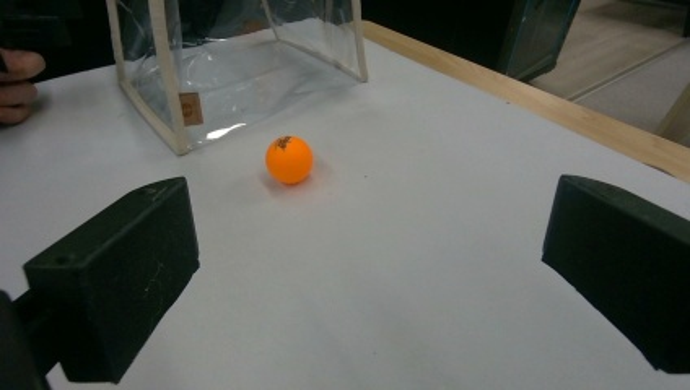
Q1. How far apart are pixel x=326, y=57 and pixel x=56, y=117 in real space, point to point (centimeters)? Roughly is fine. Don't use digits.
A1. Thirty-four centimetres

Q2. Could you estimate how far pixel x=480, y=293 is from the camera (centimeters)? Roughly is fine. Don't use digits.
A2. Twenty-three centimetres

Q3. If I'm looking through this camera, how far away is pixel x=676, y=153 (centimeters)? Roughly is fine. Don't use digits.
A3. Thirty-five centimetres

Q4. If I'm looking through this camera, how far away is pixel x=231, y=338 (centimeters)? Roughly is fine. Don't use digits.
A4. Twenty-one centimetres

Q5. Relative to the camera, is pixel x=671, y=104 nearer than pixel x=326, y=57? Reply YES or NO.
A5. NO

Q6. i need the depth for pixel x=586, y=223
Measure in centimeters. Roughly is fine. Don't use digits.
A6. Eight centimetres

